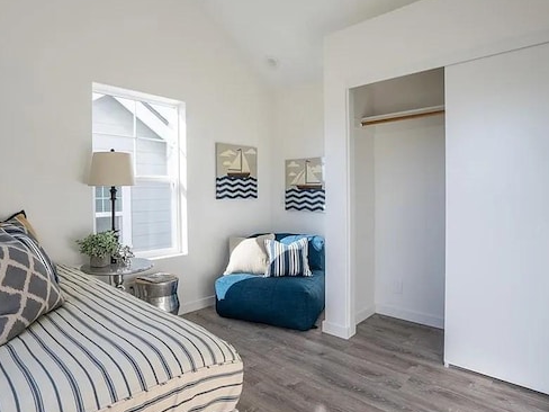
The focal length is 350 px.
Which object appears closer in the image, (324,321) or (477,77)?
(477,77)

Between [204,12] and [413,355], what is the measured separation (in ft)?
11.6

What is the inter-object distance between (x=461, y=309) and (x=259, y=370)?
4.52ft

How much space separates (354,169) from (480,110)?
3.32 feet

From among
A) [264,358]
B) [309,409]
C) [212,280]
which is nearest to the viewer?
[309,409]

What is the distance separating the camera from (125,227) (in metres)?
3.13

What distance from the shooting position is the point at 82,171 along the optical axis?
2.66 m

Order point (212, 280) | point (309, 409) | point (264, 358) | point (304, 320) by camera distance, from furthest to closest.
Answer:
point (212, 280)
point (304, 320)
point (264, 358)
point (309, 409)

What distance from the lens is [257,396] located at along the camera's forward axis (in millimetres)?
2033

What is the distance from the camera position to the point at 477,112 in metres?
2.24

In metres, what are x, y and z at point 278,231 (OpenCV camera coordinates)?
(0.04, 0.30, 4.20)

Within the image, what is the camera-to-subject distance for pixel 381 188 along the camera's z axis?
3395mm

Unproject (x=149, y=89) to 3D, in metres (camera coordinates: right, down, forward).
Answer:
(-1.11, -1.03, 3.04)

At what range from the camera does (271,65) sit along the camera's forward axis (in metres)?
3.83

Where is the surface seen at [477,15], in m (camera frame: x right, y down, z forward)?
(1.22, -1.15, 2.17)

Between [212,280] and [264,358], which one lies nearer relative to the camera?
[264,358]

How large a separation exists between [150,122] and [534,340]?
332 cm

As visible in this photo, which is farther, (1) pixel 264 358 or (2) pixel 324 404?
(1) pixel 264 358

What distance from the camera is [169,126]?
342 cm

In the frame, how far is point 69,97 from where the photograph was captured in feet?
8.40

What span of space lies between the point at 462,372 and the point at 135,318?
2.13m

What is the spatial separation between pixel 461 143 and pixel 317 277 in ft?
5.32

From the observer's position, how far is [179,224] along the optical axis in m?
3.44
